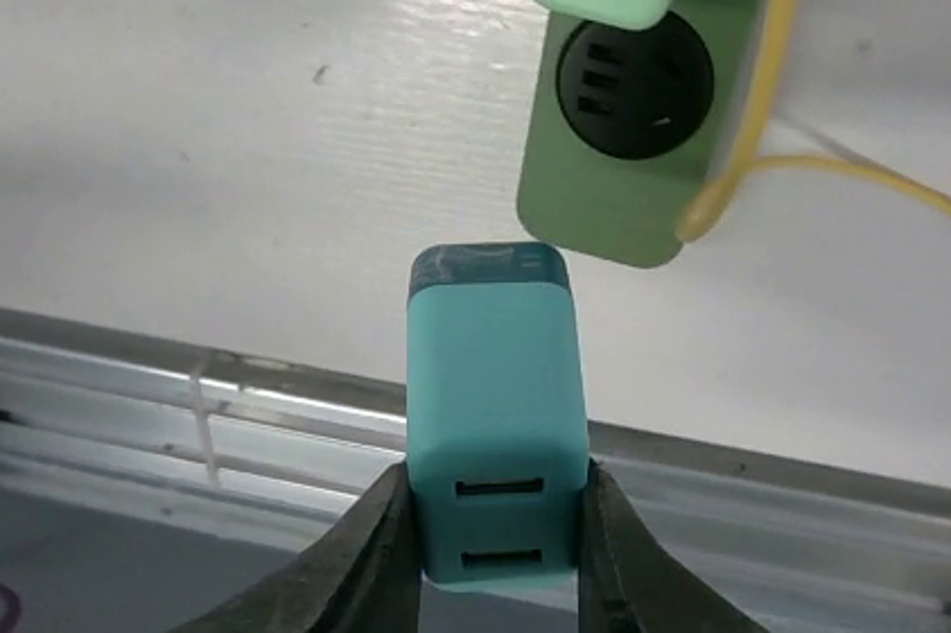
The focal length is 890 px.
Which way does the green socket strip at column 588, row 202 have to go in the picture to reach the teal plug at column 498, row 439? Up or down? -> down
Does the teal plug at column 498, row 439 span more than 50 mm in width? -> No.
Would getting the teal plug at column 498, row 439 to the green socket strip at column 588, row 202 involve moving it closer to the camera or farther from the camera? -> farther
